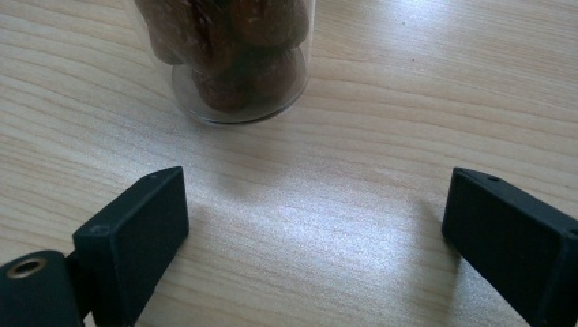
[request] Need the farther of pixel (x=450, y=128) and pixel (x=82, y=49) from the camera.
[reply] pixel (x=82, y=49)
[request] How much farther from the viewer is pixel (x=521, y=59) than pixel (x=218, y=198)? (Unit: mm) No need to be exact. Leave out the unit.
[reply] 30
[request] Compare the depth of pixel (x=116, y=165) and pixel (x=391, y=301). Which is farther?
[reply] pixel (x=116, y=165)
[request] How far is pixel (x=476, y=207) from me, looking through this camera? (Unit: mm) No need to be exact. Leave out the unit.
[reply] 77
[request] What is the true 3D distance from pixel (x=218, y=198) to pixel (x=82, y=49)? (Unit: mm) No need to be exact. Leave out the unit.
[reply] 107
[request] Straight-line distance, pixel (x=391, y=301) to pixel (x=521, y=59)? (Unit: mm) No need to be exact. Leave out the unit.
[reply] 128
